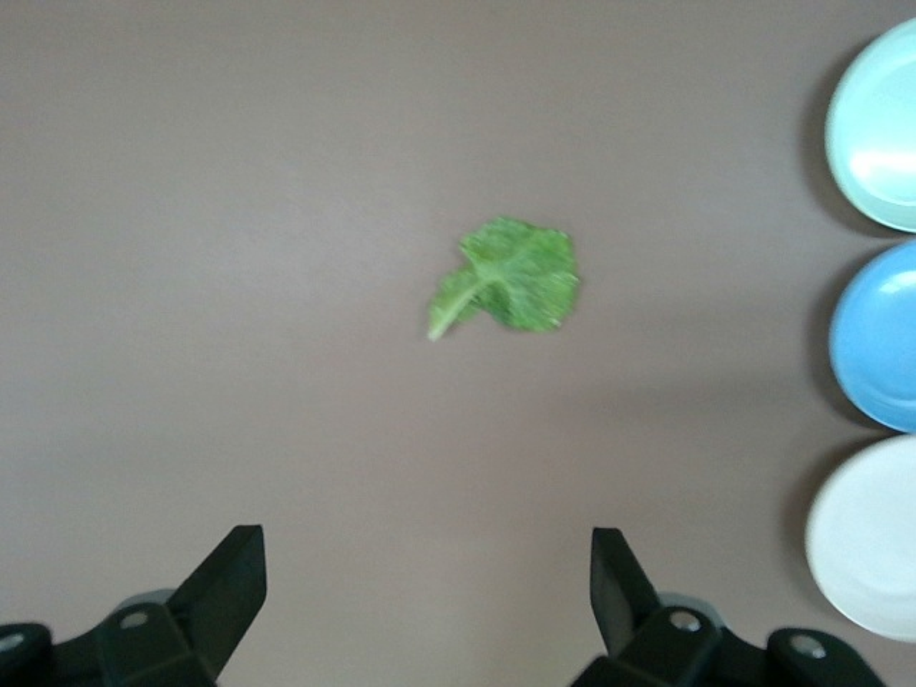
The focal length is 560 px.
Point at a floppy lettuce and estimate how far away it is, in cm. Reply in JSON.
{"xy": [520, 272], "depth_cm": 57.8}
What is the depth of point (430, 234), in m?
0.59
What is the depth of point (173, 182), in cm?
59.9
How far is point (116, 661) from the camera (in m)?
0.10
